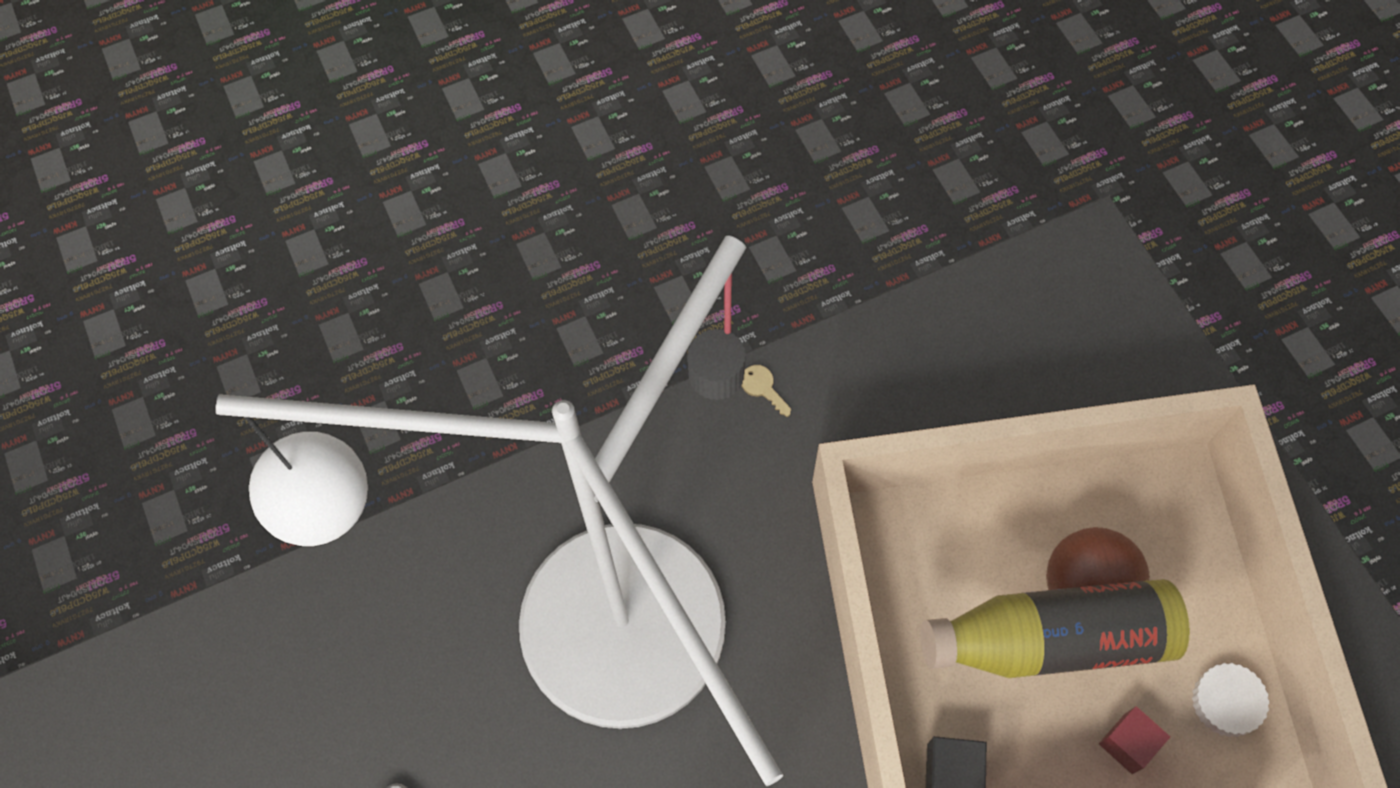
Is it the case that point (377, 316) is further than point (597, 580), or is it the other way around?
point (377, 316)

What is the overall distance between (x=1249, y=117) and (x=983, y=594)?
1.44m

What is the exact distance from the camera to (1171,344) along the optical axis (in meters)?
1.03

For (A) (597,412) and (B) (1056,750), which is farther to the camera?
(A) (597,412)

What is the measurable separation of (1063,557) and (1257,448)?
150 mm

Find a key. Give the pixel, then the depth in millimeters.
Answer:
[763,387], 1015 millimeters

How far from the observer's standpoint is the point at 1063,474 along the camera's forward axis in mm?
985

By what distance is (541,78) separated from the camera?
7.086ft

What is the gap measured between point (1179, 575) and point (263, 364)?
1409mm

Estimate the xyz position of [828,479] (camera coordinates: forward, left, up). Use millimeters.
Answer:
(910, -85, -57)

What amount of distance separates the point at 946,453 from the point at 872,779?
0.725 feet

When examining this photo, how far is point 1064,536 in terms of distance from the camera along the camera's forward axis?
0.97 m

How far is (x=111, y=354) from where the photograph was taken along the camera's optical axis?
1980 mm

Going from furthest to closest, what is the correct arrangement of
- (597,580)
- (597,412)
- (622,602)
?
(597,412)
(597,580)
(622,602)

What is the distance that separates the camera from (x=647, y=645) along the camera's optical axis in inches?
36.59

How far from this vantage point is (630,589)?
37.20 inches

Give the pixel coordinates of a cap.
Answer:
[1230, 700]

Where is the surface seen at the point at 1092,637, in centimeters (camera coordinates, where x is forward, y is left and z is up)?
(83.5, -23.9, -14.8)

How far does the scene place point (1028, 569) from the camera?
3.141 ft
